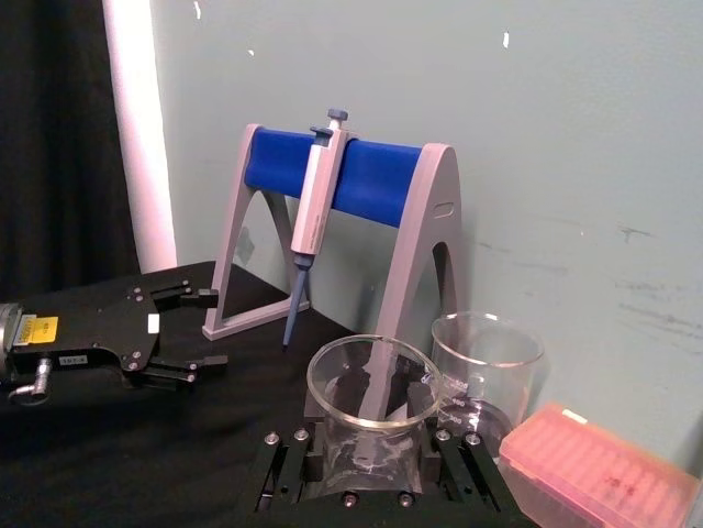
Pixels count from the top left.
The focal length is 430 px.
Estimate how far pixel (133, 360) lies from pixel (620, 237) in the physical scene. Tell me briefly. 38.5 cm or so.
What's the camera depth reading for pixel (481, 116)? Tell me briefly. Pixel (481, 116) sits about 40.3 cm away.
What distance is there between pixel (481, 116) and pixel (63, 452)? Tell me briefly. Straight line: 48.6 cm.
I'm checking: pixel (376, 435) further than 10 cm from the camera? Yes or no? Yes
